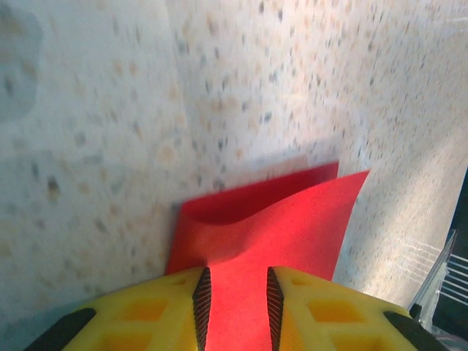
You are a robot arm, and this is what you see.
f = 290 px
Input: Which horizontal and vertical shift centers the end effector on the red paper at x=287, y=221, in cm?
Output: right by 2.0 cm; up by 0.1 cm
